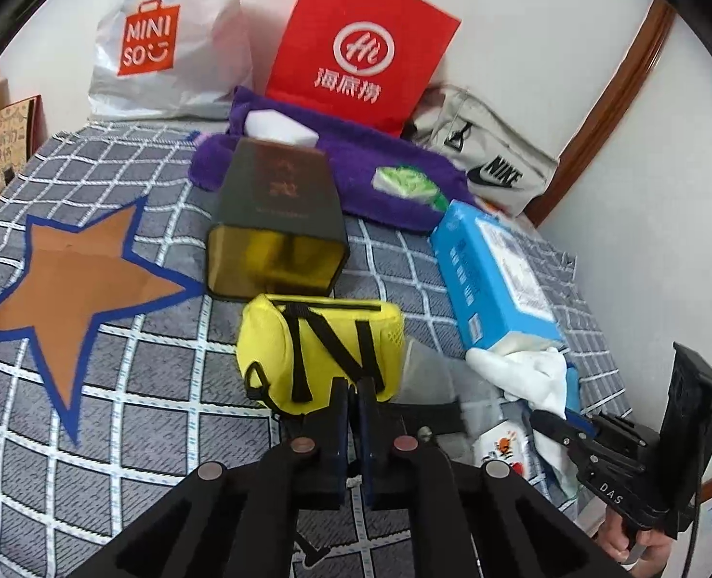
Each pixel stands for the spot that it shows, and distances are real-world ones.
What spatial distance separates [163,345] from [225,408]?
0.171 ft

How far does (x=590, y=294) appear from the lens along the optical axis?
554 mm

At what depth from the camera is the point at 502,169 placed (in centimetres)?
47.0

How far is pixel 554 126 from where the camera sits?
0.540 meters

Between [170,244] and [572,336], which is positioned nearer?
[170,244]

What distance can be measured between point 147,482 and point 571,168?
37.00 inches

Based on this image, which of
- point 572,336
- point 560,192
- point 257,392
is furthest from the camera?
point 560,192

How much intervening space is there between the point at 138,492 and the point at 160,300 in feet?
0.373

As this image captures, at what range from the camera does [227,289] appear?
6.75 inches

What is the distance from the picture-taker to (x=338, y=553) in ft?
0.342

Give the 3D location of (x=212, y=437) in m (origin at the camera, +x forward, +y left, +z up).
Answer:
(0.120, 0.071, -0.072)

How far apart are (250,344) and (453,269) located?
19.9 centimetres

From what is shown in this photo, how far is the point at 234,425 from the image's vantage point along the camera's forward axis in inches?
5.08

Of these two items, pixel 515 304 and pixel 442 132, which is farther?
pixel 442 132

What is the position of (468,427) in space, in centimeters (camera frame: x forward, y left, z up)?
(18.4, -8.1, -9.7)

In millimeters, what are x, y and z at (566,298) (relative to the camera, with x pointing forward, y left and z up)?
(419, -363, -9)

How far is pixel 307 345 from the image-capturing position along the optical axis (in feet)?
0.538

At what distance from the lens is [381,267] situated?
0.848 ft

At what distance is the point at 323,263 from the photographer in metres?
0.169

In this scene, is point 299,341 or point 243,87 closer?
point 299,341

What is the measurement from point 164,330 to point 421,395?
0.168m

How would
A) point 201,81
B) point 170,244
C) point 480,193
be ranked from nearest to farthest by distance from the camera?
point 170,244 < point 201,81 < point 480,193

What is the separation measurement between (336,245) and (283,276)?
38 mm
